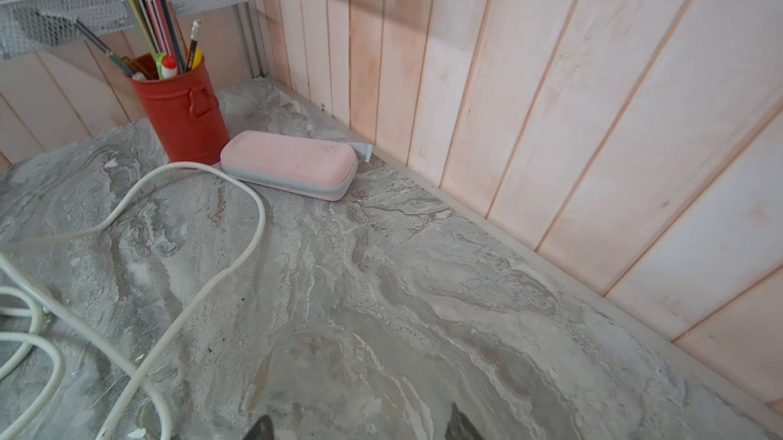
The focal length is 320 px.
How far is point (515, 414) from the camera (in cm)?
24.8
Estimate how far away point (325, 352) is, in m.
0.282
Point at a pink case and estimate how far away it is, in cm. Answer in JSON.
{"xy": [311, 167], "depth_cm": 38.1}
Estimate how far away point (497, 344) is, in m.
0.283
